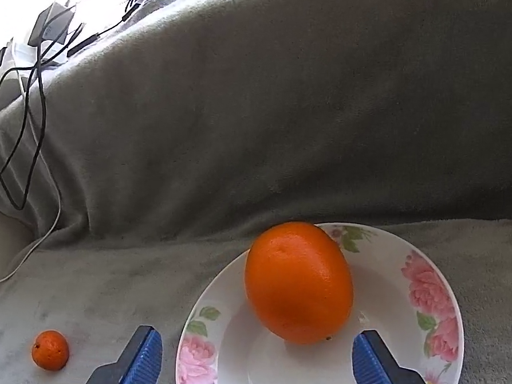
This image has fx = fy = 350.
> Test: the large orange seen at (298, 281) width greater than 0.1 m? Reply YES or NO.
NO.
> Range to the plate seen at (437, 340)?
17.7 cm.
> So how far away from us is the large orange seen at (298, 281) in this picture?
19.6 cm.
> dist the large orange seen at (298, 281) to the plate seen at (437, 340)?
8.9 cm.
